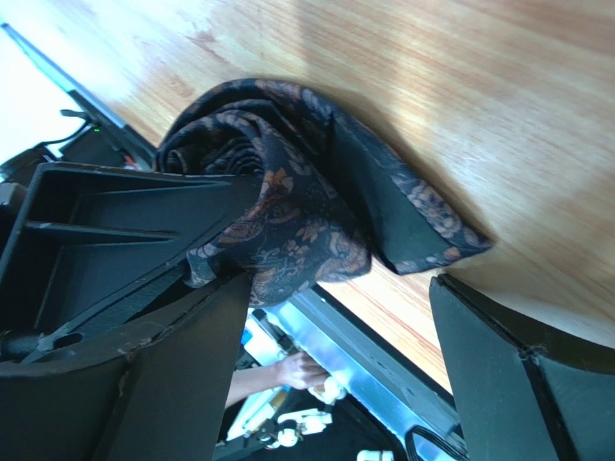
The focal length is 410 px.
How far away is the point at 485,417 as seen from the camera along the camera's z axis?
9.3 centimetres

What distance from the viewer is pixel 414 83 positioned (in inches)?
3.44

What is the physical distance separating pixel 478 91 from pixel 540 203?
0.091ft

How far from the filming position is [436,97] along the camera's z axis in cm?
8.5

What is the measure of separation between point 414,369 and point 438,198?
21.4 centimetres

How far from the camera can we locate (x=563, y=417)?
59 millimetres

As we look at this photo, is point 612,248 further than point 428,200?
No

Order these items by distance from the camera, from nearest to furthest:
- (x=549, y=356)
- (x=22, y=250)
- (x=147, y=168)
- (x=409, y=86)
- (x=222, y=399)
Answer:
(x=549, y=356)
(x=409, y=86)
(x=222, y=399)
(x=22, y=250)
(x=147, y=168)

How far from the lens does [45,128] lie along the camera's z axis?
30.29 inches

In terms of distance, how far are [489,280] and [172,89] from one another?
0.636ft

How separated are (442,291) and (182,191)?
9.7 cm

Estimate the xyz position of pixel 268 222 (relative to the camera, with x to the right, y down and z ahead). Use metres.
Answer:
(-0.011, -0.002, 0.124)

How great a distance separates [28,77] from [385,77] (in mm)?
857

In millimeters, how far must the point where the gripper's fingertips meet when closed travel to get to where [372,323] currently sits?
142

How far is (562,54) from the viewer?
5.9 cm

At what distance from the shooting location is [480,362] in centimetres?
9.5

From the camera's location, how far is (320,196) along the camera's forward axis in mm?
132

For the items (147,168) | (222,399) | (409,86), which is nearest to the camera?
(409,86)

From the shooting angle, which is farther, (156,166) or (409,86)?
(156,166)

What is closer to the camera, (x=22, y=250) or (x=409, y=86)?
(x=409, y=86)

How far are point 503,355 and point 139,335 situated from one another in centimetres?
7.5

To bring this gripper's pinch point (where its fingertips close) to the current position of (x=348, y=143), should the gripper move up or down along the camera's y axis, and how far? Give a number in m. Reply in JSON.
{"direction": "up", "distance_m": 0.042}

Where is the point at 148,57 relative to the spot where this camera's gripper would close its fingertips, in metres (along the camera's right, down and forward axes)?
(-0.095, -0.108, 0.075)

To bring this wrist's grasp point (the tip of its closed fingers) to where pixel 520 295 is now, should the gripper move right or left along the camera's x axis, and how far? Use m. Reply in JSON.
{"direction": "right", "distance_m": 0.050}

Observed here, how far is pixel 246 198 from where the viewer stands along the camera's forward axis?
14.1cm

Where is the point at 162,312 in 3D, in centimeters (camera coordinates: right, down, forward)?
(-3.5, 2.0, 10.3)

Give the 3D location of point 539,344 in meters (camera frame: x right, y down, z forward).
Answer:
(0.044, 0.022, 0.074)
